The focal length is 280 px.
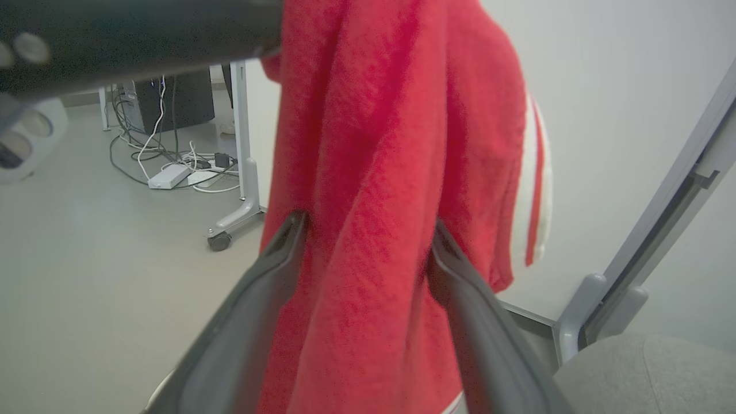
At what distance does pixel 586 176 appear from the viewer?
1.743ft

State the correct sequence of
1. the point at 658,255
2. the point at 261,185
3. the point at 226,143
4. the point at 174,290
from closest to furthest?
the point at 658,255 < the point at 174,290 < the point at 261,185 < the point at 226,143

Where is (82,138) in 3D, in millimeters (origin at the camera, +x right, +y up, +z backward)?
(-1606, 379, -1532)

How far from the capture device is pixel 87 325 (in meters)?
0.606

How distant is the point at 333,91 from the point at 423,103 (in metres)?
0.027

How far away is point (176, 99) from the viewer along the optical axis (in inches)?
67.96

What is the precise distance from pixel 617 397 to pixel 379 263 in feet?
1.295

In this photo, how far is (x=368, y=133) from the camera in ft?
0.279

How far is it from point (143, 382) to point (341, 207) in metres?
0.689

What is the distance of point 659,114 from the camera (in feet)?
1.468

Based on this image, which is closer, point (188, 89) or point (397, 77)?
point (397, 77)

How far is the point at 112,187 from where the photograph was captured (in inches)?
44.30

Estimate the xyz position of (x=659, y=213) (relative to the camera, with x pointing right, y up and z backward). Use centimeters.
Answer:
(55.2, -1.5, -50.2)

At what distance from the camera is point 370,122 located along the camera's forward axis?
3.30 inches

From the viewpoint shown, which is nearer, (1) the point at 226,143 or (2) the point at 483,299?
(2) the point at 483,299

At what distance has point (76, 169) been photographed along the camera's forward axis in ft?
3.994

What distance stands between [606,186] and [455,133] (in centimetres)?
61.4

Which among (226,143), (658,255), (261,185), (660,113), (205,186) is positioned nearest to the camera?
(660,113)

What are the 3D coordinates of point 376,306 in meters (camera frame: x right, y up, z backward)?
(0.003, -0.028, -0.079)

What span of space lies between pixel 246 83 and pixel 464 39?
33.81 inches

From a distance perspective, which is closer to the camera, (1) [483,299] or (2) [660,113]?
(1) [483,299]

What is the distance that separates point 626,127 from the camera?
1.561 ft

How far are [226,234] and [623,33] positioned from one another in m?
1.024
